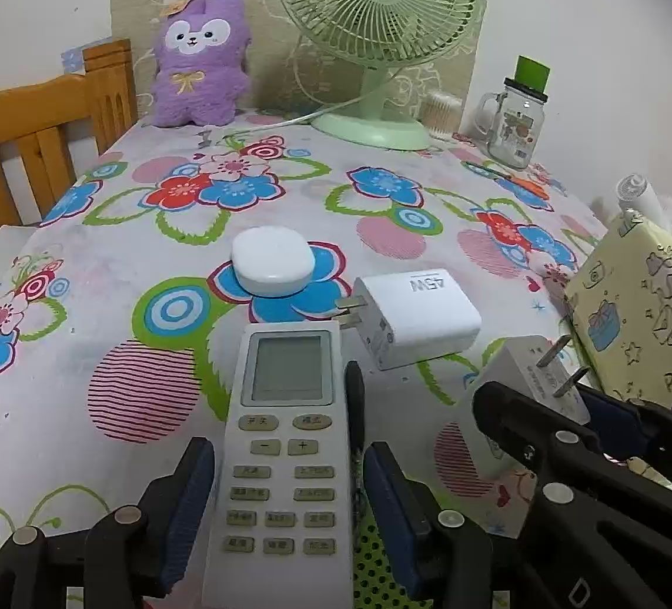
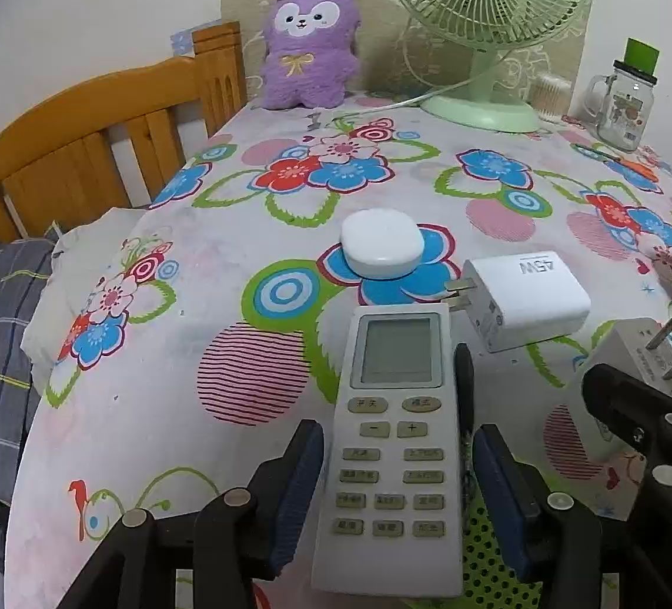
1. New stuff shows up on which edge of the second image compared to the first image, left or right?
left
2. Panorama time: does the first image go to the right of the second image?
yes
